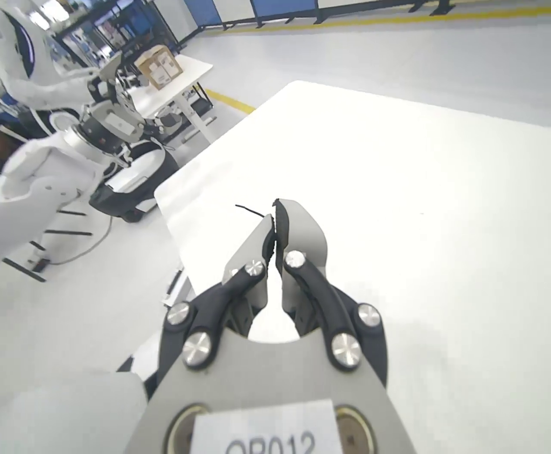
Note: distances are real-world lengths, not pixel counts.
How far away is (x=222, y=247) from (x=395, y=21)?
2.538 m

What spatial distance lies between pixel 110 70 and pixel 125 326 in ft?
5.026

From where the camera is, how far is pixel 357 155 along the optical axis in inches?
15.23

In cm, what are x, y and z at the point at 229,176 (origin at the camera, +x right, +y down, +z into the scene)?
(-12.2, -10.3, 48.9)

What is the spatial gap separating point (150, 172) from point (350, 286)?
67.81 inches

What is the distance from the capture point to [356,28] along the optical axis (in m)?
1.911

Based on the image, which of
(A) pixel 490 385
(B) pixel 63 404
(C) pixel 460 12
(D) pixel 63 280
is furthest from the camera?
(D) pixel 63 280

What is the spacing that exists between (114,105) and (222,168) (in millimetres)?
239

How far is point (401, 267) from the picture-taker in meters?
0.266

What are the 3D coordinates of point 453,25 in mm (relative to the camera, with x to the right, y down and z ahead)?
(1313, -1444, 1453)

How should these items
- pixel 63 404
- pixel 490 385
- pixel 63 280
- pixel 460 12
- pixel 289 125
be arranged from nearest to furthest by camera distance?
pixel 490 385 → pixel 63 404 → pixel 289 125 → pixel 460 12 → pixel 63 280

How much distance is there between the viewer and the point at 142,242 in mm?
1548

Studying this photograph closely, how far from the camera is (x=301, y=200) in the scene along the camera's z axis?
38.0 centimetres

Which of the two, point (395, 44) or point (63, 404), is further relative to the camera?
point (395, 44)

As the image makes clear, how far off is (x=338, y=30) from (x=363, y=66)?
2.687 feet

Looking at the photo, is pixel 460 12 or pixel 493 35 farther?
pixel 460 12

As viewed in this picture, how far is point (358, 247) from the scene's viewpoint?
0.298 metres

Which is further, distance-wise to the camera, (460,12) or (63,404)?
(460,12)

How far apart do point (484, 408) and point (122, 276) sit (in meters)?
1.921

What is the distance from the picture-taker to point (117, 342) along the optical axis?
3.977ft

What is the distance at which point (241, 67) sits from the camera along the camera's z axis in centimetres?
243.8

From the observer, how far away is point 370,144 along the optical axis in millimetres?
390

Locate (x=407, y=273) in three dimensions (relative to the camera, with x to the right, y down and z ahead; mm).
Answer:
(173, 76, 260)
